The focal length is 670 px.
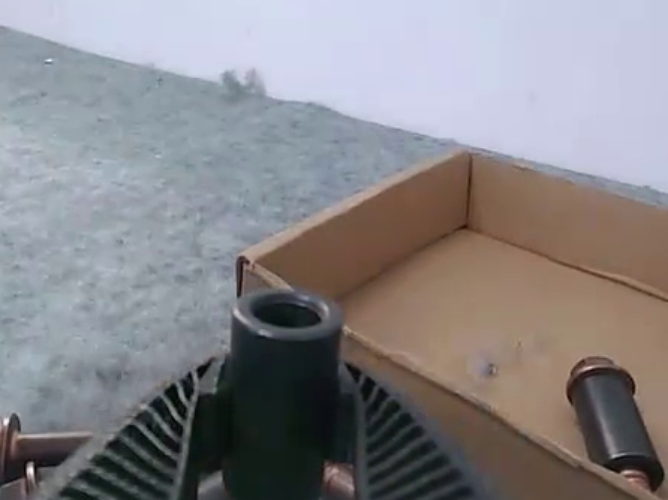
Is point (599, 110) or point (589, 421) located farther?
point (599, 110)

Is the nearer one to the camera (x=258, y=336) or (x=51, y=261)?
(x=258, y=336)

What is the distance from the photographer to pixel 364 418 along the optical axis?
4.05 inches

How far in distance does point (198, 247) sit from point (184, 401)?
0.699ft

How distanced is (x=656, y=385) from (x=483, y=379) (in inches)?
2.57

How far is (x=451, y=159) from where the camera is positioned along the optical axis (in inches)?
12.85

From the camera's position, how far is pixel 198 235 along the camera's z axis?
325mm

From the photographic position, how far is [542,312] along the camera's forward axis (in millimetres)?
292

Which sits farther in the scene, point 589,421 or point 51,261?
point 51,261

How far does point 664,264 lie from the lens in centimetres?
29.9

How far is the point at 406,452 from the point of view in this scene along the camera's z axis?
9.4 cm

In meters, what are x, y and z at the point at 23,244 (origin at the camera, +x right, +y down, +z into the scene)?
(-0.140, -0.002, 0.303)

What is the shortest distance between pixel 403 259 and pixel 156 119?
0.25 metres

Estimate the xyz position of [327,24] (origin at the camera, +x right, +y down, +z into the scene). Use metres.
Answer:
(-0.005, -0.173, 0.513)

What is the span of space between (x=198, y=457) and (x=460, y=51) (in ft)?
1.37

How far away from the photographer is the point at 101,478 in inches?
3.46

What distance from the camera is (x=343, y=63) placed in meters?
0.52

